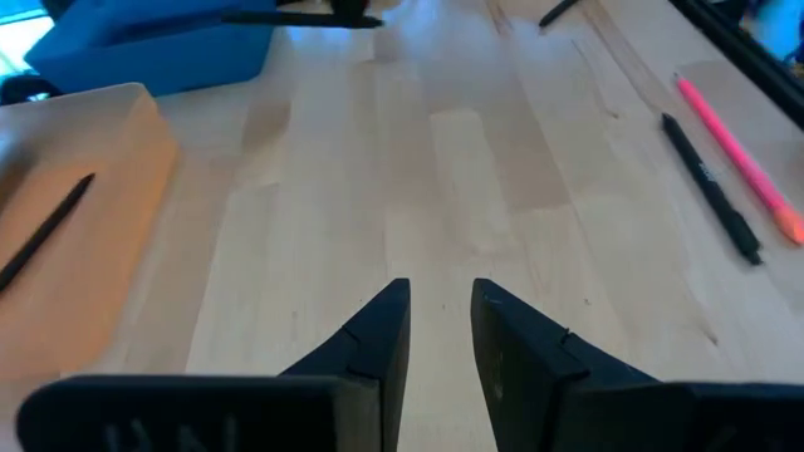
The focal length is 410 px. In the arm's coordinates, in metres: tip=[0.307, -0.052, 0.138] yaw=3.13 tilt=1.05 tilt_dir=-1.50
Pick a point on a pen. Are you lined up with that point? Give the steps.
Pen: pixel (738, 230)
Where the gripper would land if lowered vertically: (461, 435)
Gap right in the image: about 0.191 m
Gap up in the image: about 0.114 m
Image right, in the arm's axes = (cos(yaw), sin(yaw)) = (cos(3.13), sin(3.13)) = (-1.000, 0.012)
Image up, in the arm's axes = (-sin(yaw), cos(yaw)) = (-0.012, -1.000)
Move = gap right * image right + gap up * image up = 0.191 * (-1.000, 0.012) + 0.114 * (-0.012, -1.000) = (-0.192, -0.112) m
Goal = tip + move = (0.307, -0.052) + (-0.192, -0.112) = (0.115, -0.164) m
Distance to move = sqrt((-0.192)^2 + (-0.112)^2) = 0.222 m
Lined up (within 0.02 m)? 0.222 >= 0.02, so no
